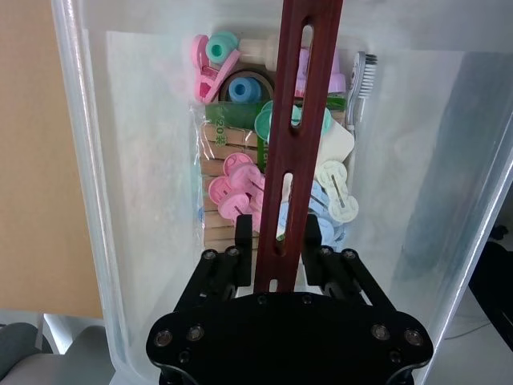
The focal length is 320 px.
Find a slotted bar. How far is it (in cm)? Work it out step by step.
Position in the image: (292, 146)
Edge pixels: (269, 141), (317, 148)
Apparent size = √((317 − 269)² + (148 − 141)²) = 49 px
Real size ≈ 2.0 cm
Distance from the camera = focal length × real size ÷ apparent size = 320 × 2.0 ÷ 49 = 13.1 cm
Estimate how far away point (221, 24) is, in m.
0.248
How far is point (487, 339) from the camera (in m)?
1.050
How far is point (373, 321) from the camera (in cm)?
11.3
